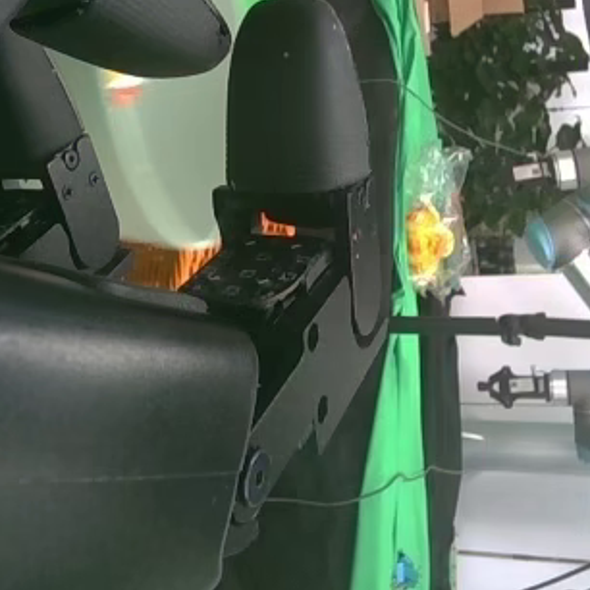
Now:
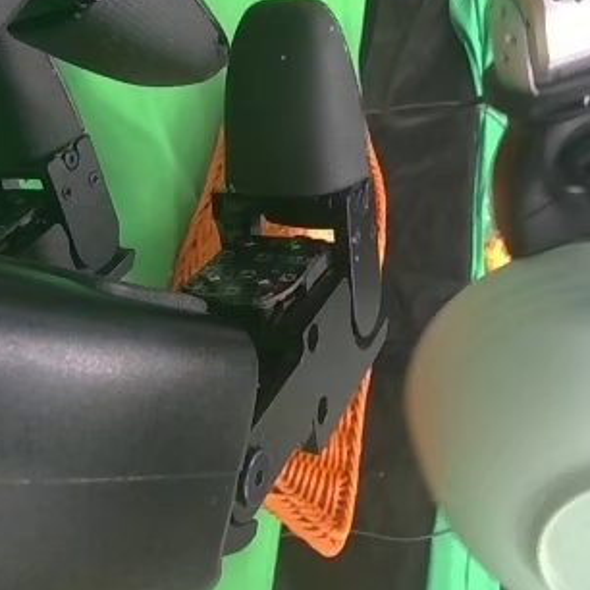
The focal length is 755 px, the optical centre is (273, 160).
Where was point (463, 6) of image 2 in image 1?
out of view
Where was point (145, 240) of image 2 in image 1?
hidden
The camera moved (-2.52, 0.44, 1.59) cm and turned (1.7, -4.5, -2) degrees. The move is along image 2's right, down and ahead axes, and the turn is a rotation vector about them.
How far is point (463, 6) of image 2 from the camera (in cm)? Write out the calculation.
In image 1: out of view, so can't triangulate
Depth by eye ≈ 137.8 cm
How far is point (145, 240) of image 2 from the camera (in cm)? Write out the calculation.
In image 1: hidden, so can't triangulate
Depth by eye ≈ 42.2 cm
